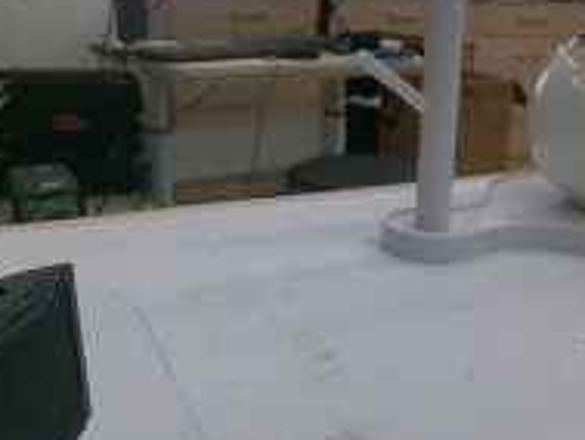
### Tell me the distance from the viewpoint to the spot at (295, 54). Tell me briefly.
I'd estimate 1.66m.

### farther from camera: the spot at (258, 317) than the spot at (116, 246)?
Nope

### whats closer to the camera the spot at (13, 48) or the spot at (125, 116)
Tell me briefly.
The spot at (125, 116) is the nearer one.

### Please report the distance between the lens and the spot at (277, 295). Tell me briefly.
Roughly 0.33m.

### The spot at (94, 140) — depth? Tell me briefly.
2.59m from the camera.

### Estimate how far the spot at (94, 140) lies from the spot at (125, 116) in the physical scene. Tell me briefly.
Roughly 0.16m in a straight line.

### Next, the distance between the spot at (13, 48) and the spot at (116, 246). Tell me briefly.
Around 2.87m, point to point.

